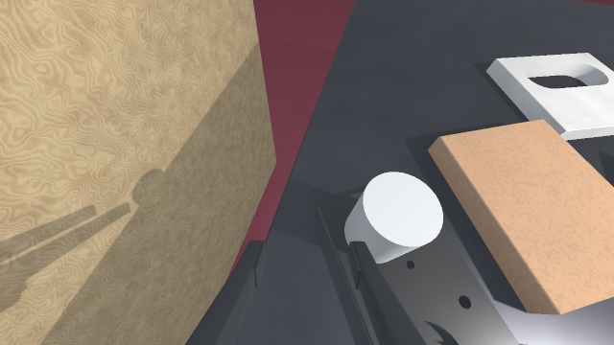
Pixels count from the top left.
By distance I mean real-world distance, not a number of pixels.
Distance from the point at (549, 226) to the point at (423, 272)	10.6 cm
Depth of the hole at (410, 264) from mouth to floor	0.4 cm
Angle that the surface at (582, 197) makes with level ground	0°
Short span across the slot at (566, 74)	4.5 cm
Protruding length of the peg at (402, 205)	5.8 cm
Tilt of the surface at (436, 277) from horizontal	0°
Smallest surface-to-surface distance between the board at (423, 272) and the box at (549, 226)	2.7 cm
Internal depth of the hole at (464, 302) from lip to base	0.7 cm
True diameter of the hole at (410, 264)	0.6 cm
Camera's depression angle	59°
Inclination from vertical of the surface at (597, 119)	90°
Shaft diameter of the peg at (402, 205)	4.5 cm
